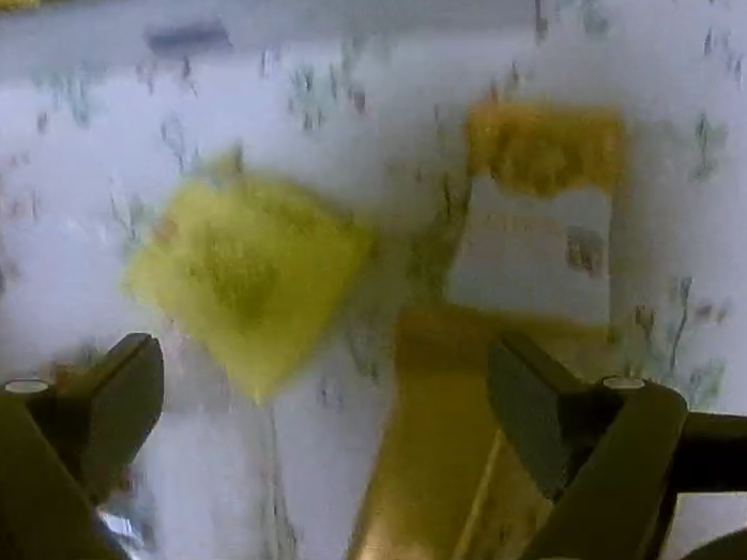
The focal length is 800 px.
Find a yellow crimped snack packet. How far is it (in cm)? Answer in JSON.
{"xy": [547, 167], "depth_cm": 22.9}
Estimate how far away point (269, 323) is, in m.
0.22
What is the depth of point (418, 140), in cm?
25.7
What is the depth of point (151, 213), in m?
0.28
